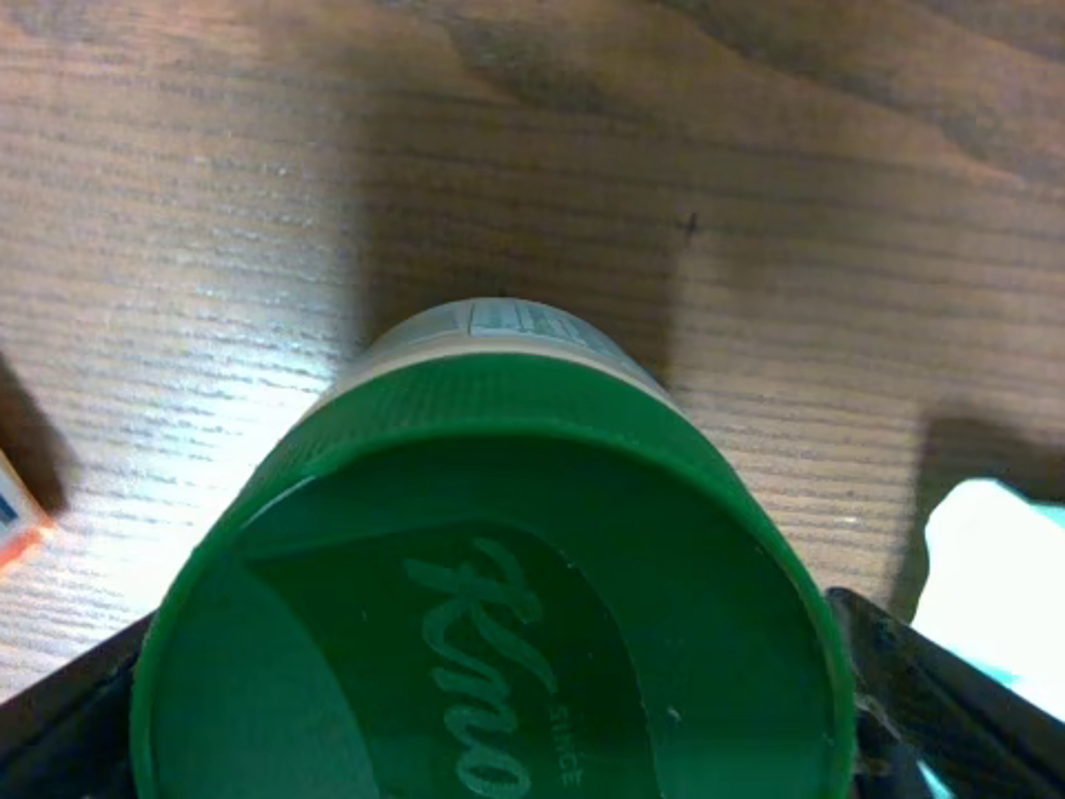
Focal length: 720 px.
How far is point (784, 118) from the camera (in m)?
0.132
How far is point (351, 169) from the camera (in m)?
0.133
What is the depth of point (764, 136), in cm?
13.3
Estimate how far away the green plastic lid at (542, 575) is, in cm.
6.1
